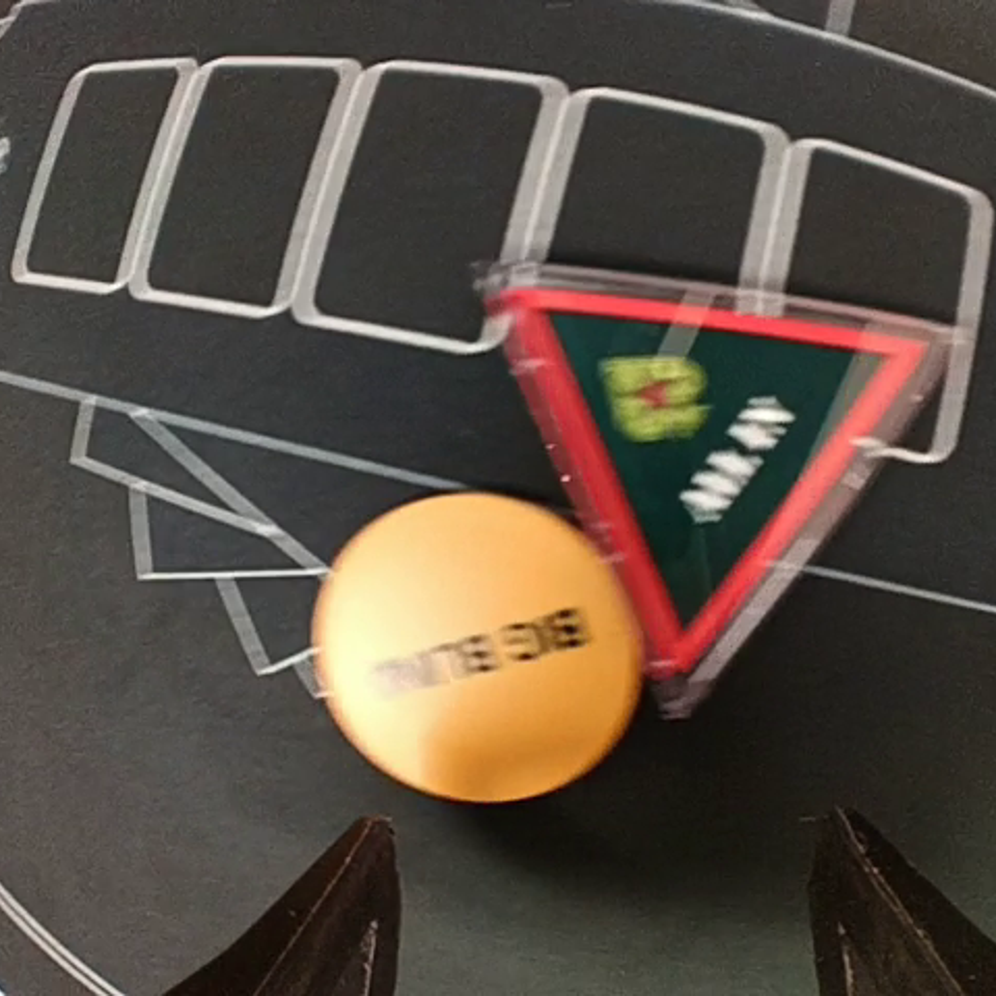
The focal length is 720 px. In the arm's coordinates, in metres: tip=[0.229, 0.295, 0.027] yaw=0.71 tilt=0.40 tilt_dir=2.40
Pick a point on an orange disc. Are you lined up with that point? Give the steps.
Orange disc: pixel (476, 633)
Where the gripper would land: (611, 807)
Offset right in the picture ≈ -0.019 m
Offset up in the picture ≈ 0.031 m
Picture right, in the arm's axes = (cos(yaw), sin(yaw)) = (cos(0.71), sin(0.71)) = (0.758, 0.652)
Picture up, in the arm's axes = (-sin(yaw), cos(yaw)) = (-0.652, 0.758)
Move = offset right × picture right + offset up × picture up = -0.019 × (0.758, 0.652) + 0.031 × (-0.652, 0.758) = (-0.035, 0.011) m
Target = tip + move = (0.229, 0.295) + (-0.035, 0.011) = (0.194, 0.306) m
Length of the move = √((-0.035)² + 0.011²) = 0.037 m
Lined up (within 0.02 m)? 0.037 ≥ 0.02, so no
